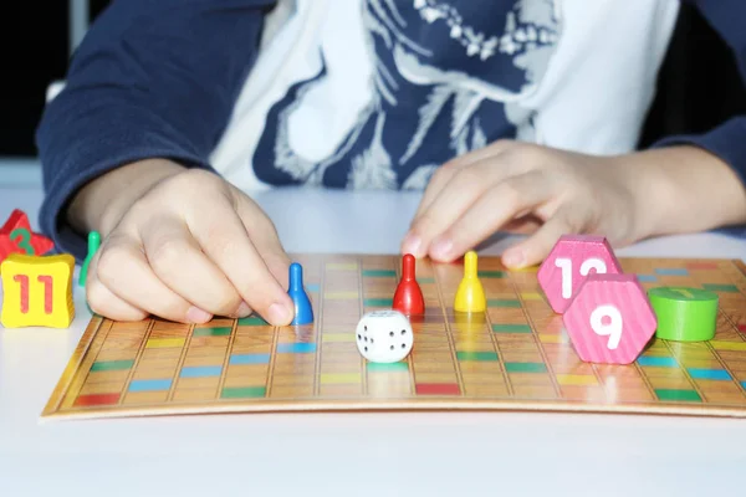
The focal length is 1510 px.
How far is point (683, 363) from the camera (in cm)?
53.4
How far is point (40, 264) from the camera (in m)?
0.584
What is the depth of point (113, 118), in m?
0.745
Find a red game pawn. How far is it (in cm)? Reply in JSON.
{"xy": [409, 290], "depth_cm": 58.9}
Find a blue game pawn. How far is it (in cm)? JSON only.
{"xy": [300, 296], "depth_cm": 57.7}
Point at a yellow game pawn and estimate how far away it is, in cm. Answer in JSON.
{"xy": [470, 288], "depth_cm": 59.3}
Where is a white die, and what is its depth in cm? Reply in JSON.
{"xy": [384, 336], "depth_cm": 52.5}
